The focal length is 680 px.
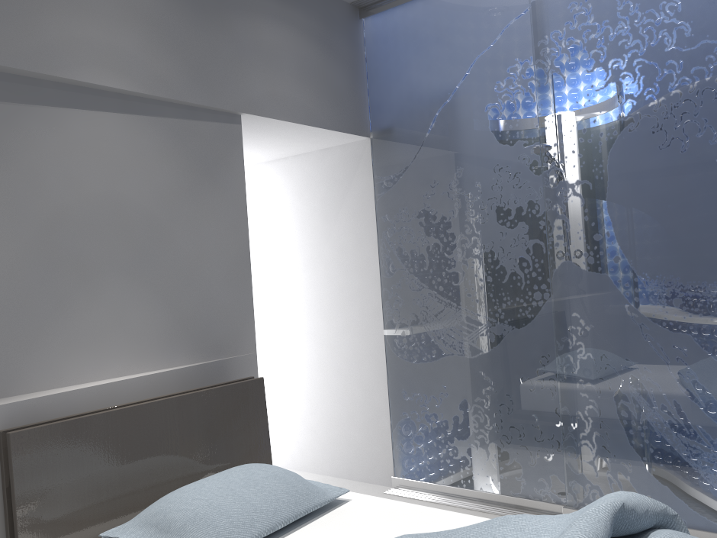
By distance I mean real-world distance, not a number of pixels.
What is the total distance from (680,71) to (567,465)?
181 centimetres

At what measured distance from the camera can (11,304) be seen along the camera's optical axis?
230cm

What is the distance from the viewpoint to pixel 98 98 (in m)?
2.59

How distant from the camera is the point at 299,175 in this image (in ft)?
13.9

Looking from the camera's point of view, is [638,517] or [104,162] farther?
[104,162]

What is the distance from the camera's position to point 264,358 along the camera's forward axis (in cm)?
451

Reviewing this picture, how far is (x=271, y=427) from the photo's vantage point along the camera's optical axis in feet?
14.7

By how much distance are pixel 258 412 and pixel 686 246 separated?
6.23 ft

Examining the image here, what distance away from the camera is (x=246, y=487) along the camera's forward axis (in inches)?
87.0

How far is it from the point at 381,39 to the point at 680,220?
1.89 meters

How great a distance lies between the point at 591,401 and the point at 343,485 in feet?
5.27

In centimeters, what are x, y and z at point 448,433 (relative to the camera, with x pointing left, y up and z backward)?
(-48, -87, -359)

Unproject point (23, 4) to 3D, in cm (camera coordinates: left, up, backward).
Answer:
(115, 91, -232)

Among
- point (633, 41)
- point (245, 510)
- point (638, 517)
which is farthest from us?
point (633, 41)

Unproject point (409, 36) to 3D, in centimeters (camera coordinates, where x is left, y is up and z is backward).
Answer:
(-28, 126, -364)

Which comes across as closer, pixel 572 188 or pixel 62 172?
pixel 62 172

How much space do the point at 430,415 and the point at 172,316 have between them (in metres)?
1.56

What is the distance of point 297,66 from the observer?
3415 millimetres

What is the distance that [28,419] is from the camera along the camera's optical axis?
2202 mm

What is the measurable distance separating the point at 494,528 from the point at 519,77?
2.13 meters

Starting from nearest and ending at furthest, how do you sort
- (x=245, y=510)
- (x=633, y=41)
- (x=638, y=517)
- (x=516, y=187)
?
(x=638, y=517) → (x=245, y=510) → (x=633, y=41) → (x=516, y=187)

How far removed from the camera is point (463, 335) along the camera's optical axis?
11.5 ft

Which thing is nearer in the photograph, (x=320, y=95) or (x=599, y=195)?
(x=599, y=195)
